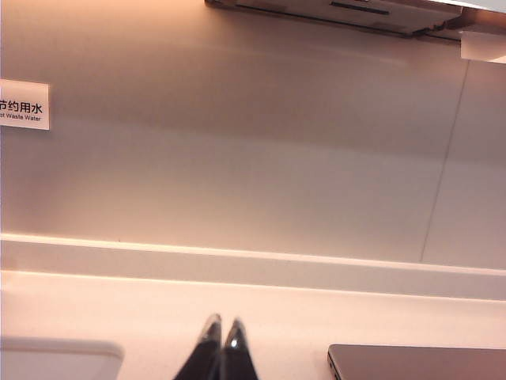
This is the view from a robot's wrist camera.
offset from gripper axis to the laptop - Right: 18.6 cm / down: 28.5 cm.
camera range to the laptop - 40.5 cm.
